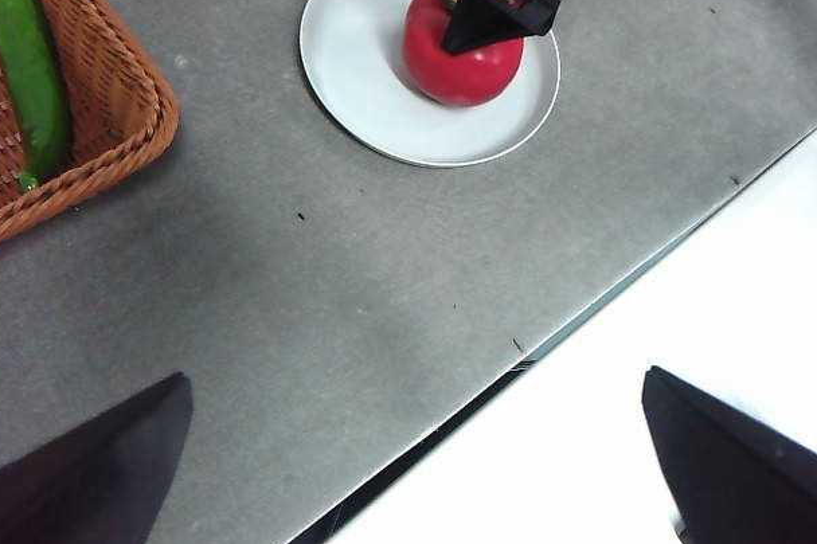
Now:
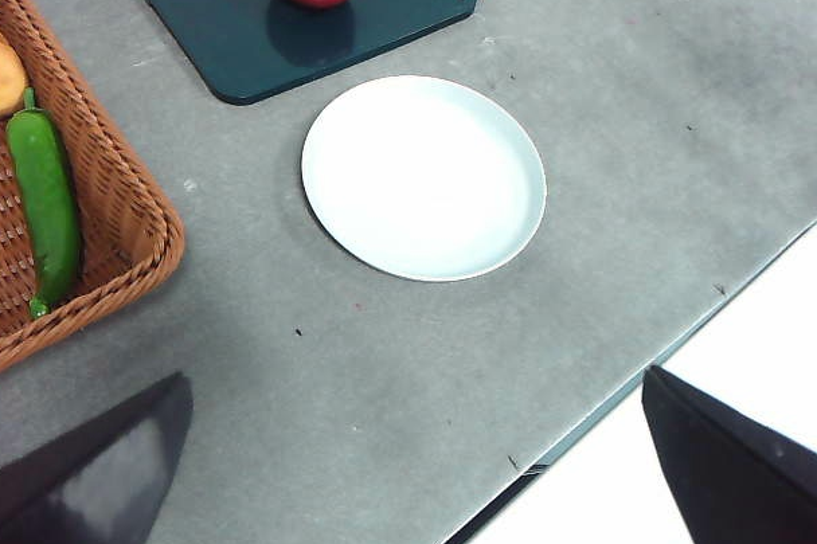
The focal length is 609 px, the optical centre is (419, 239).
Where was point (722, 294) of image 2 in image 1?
[735, 185]
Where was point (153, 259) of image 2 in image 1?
[146, 133]
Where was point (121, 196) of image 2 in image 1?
[109, 67]
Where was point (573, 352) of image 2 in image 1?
[581, 240]
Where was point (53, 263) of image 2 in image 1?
[40, 137]
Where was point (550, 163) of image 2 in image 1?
[564, 45]
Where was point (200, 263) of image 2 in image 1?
[196, 144]
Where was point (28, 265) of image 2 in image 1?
[16, 141]
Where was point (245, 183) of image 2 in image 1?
[240, 60]
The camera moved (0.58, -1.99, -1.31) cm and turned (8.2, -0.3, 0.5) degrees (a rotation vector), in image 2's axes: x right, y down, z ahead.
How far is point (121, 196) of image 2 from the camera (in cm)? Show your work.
Match in image 1: (109, 67)
Lens distortion: small
With the camera's turn undone = (109, 67) rotated by (-8.2, 0.3, -0.5) degrees = (121, 161)
Shift in y = 161 − 196 = -35 px
Pixels from centre = 161 − 239 = -78 px
Depth = (focal length × move down − pixels from centre × move ahead) / shift = (609 × (-1.99) − (-78) × (-1.31)) / (-35) = (-1211.91 − 102.18) / (-35) = -1314.09 / (-35) = 37.5 cm
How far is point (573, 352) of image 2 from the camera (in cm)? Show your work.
Match in image 1: (581, 240)
Lens distortion: small
With the camera's turn undone = (581, 240) rotated by (-8.2, 0.3, -0.5) degrees = (587, 326)
Shift in y = 326 − 352 = -26 px
Pixels from centre = 326 − 239 = 87 px
Depth = (focal length × move down − pixels from centre × move ahead) / shift = (609 × (-1.99) − 87 × (-1.31)) / (-26) = (-1211.91 − (-113.97)) / (-26) = -1097.94 / (-26) = 42.2 cm
